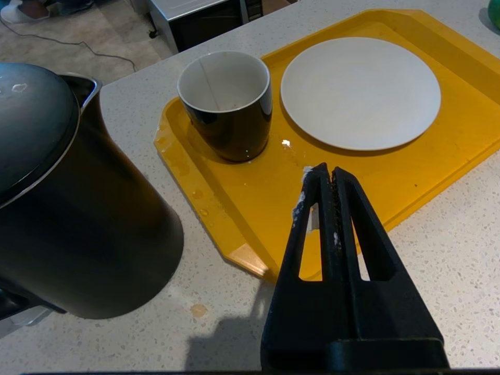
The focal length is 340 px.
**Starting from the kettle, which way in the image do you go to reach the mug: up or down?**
up

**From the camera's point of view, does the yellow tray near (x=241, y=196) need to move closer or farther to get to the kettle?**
closer

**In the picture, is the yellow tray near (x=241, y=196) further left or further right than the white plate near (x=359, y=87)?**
left

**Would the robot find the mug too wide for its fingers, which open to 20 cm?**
no

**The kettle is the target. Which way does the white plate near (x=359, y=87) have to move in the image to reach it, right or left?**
left

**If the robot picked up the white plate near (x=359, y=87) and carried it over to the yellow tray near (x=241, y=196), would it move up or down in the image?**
down

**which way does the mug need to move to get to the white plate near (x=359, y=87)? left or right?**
right

